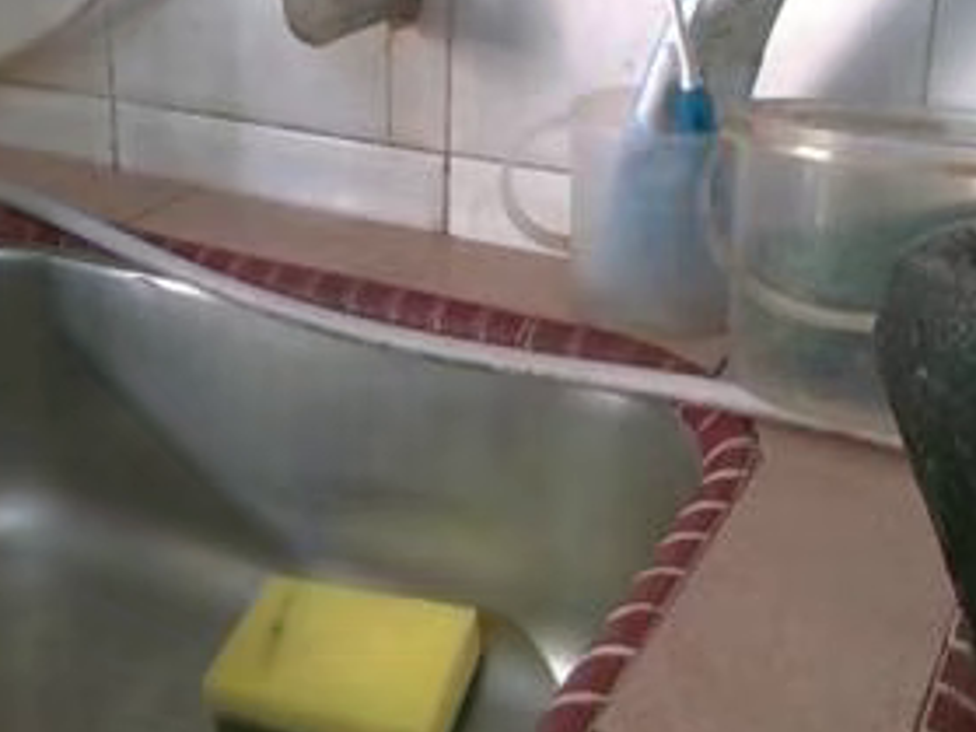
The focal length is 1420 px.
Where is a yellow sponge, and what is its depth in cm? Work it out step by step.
Position in the image: (355, 670)
Endpoints: (236, 630), (464, 698)
Size in pixels = √((464 − 236)² + (698 − 630)²) = 238 px
Physical size ≈ 9.4 cm
Distance = focal length × physical size / size in pixels = 1420 × 9.4 / 238 = 56.1 cm
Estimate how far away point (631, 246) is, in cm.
50.8
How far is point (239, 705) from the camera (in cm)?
54.4
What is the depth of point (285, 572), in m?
0.612
